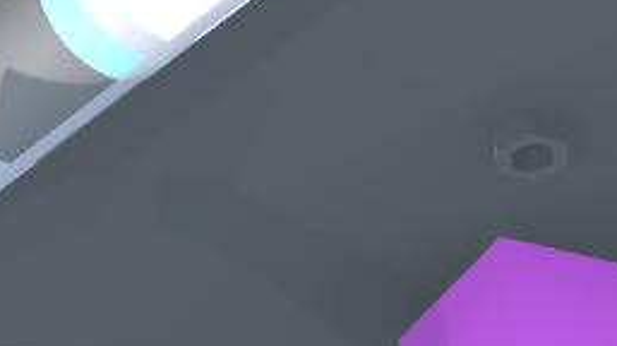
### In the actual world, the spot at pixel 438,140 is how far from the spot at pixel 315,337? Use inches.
2.3 in.

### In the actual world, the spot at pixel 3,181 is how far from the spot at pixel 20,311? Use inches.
2.6 in.

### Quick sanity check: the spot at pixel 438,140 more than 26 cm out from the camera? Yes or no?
No.

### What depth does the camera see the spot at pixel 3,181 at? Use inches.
6.3 in.

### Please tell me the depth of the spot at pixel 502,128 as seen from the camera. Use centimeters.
18.0 cm.

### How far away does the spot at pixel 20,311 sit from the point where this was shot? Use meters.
0.219 m.

